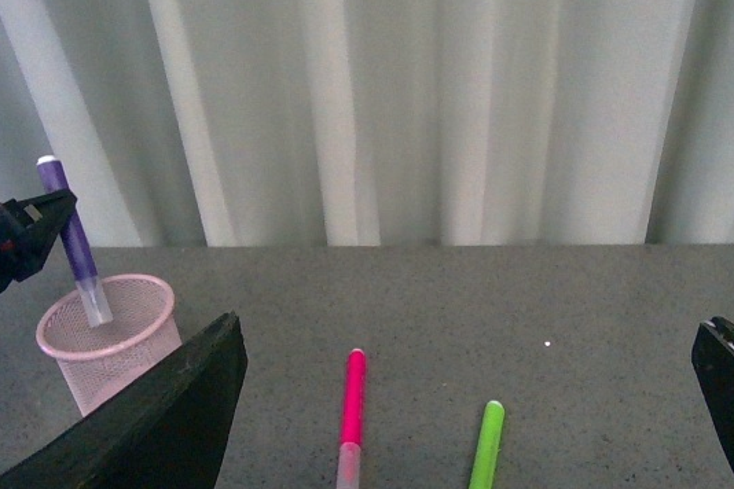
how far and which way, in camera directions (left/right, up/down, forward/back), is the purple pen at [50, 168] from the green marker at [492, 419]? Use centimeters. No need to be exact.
left 31, up 19 and back 4
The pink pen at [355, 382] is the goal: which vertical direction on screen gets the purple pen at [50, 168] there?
down
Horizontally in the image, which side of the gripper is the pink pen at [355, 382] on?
left
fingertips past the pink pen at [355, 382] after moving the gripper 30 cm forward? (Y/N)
Y
